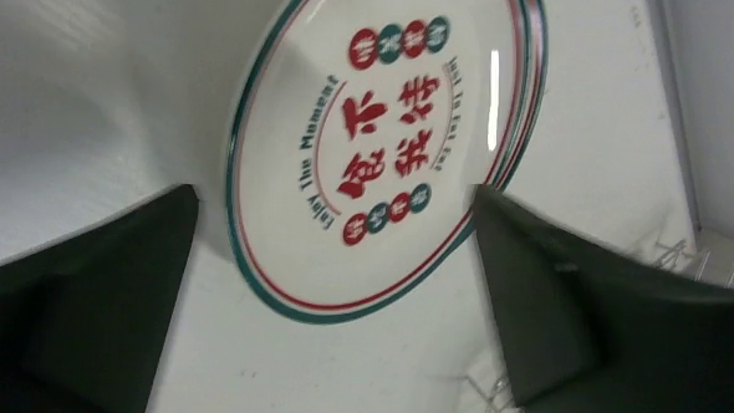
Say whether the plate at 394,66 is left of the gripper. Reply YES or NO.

NO

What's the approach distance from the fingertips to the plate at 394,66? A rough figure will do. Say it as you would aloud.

seventy-five millimetres

